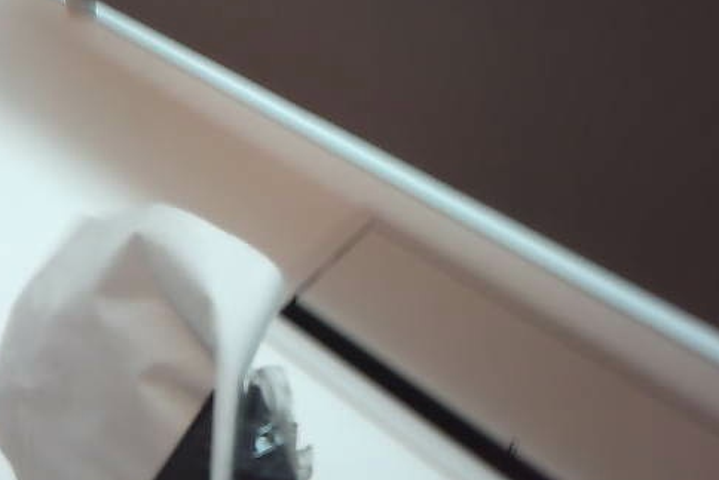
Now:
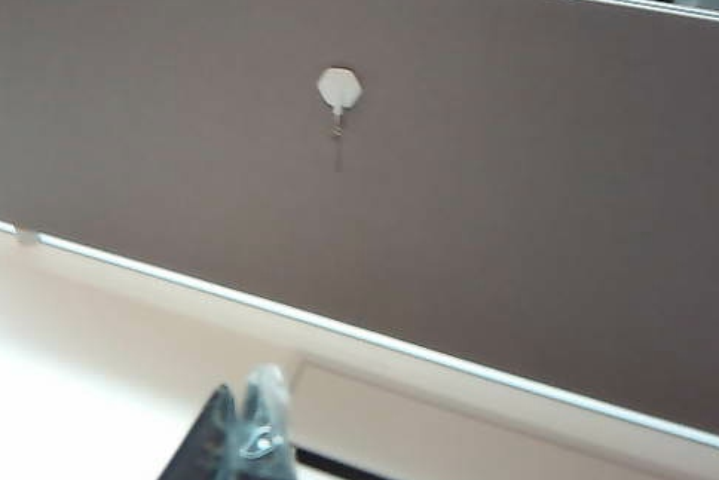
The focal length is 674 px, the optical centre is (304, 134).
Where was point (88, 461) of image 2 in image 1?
[36, 249]
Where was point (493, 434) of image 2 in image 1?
[643, 397]
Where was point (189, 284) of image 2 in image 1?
[250, 102]
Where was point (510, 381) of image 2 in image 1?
[685, 334]
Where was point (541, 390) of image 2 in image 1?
out of view
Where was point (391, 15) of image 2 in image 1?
out of view
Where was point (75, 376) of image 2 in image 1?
[66, 154]
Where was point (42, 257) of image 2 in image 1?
[91, 33]
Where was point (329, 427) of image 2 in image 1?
[381, 309]
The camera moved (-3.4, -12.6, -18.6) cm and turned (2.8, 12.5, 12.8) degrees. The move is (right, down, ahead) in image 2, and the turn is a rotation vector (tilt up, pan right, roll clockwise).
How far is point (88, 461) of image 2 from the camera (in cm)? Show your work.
Match in image 1: (36, 249)
Lens distortion: small
Corrected for the turn = (36, 249) rotated by (-2.8, -12.5, -12.8) degrees = (-115, 381)
Parallax in x = -115 − 88 = -203 px
Pixels from centre = -115 − 304 = -419 px
Depth = (focal length × move right − pixels from centre × move ahead) / parallax = (674 × (-3.4) − (-419) × (-18.6)) / (-203) = (-2291.6 − 7793.4) / (-203) = -10085 / (-203) = 49.7 cm
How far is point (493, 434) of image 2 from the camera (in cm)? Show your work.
Match in image 1: (643, 397)
Lens distortion: small
Corrected for the turn = (643, 397) rotated by (-2.8, -12.5, -12.8) degrees = (528, 350)
Parallax in y = 350 − 434 = -84 px
Pixels from centre = 350 − 134 = 216 px
Depth = (focal length × move down − pixels from centre × move ahead) / parallax = (674 × (-12.6) − 216 × (-18.6)) / (-84) = (-8492.4 − (-4017.6)) / (-84) = -4474.8 / (-84) = 53.3 cm
